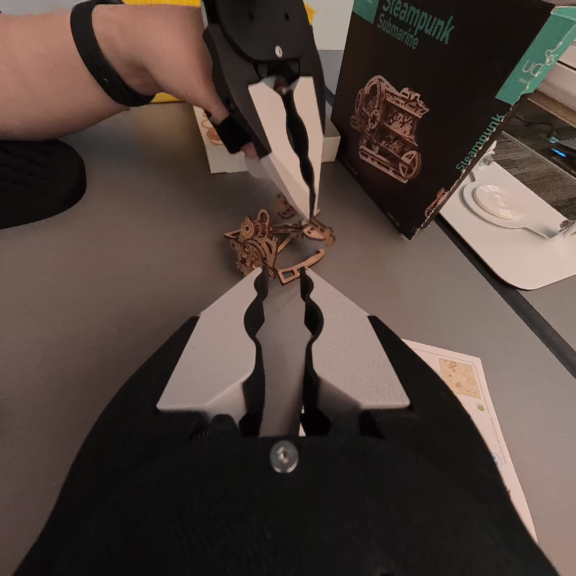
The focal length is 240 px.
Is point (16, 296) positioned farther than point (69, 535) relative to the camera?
Yes

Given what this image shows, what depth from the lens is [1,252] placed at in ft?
0.699

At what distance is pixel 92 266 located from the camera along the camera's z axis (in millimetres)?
215

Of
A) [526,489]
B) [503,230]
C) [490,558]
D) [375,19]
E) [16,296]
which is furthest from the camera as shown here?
[503,230]

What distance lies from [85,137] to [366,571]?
44.9cm

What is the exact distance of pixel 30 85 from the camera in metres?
0.208

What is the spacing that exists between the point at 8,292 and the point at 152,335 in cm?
12.5

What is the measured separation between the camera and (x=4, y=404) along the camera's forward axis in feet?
0.511

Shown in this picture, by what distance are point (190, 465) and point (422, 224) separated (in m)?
0.270

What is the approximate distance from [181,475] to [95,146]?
39.9cm

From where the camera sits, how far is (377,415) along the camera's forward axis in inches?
2.41

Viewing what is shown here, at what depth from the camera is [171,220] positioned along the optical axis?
0.252 meters

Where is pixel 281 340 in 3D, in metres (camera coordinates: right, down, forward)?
(-0.005, 0.043, 0.196)

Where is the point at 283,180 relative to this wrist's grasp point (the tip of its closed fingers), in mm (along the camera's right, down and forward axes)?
(-2, -71, 36)

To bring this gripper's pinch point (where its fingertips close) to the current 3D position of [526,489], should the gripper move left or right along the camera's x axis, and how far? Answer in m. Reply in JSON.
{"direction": "right", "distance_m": 0.158}

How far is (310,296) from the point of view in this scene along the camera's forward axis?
0.106 m

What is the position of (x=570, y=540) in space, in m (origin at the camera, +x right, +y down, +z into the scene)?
(0.172, 0.154, 0.147)

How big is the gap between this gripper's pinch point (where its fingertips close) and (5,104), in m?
0.298

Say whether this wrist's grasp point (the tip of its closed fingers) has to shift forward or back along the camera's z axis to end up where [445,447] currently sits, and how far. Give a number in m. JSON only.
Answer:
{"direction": "back", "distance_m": 0.098}

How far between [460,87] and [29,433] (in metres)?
0.371

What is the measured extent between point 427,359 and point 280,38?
25.7 cm

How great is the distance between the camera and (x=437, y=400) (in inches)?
2.54

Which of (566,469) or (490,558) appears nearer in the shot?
(490,558)

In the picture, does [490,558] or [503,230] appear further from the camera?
[503,230]

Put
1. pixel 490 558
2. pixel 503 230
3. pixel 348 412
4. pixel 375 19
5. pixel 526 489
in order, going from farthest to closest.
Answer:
pixel 503 230 > pixel 375 19 > pixel 526 489 > pixel 348 412 > pixel 490 558

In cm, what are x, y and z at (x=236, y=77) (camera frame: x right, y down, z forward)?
(-3.2, -13.1, 15.1)

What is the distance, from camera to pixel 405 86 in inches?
8.41
